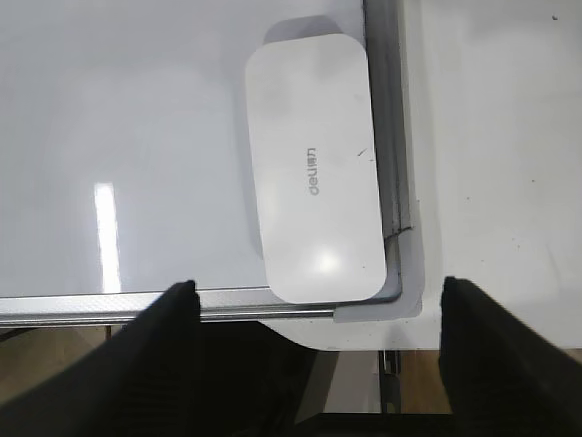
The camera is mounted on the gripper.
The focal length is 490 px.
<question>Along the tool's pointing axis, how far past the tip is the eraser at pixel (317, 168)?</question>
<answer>~0.123 m</answer>
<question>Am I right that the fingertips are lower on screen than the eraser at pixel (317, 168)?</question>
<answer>yes</answer>
